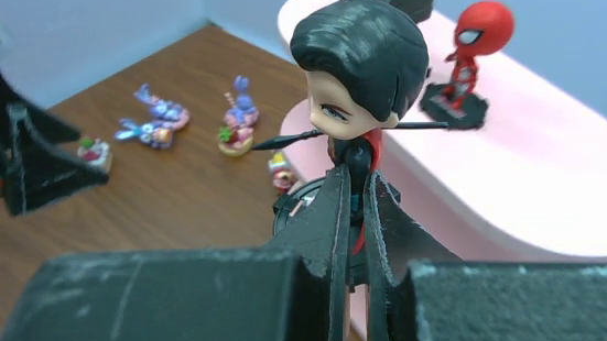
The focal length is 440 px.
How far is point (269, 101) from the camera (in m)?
0.884
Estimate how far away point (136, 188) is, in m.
0.694
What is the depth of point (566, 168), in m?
0.326
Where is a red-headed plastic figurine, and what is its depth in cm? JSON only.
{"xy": [486, 23], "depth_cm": 29.8}
